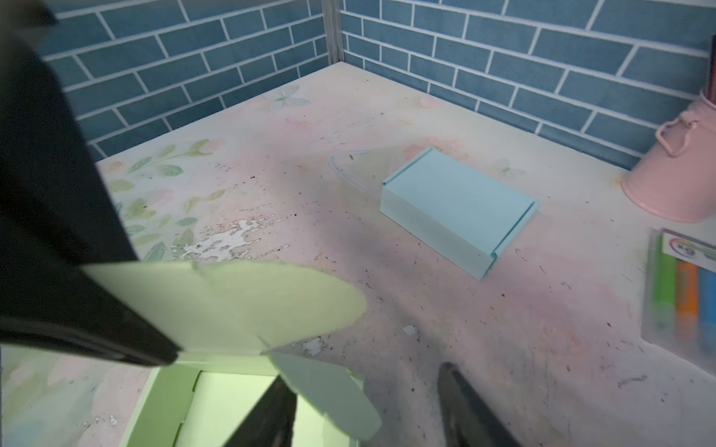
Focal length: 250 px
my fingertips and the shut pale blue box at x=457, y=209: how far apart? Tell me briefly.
The shut pale blue box at x=457, y=209 sits 234mm from the gripper's fingertips.
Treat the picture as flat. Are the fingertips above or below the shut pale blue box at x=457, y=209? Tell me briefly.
The fingertips appear below the shut pale blue box at x=457, y=209 in the picture.
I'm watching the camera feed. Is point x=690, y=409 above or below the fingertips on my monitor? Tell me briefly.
In the image, point x=690, y=409 is below the fingertips.
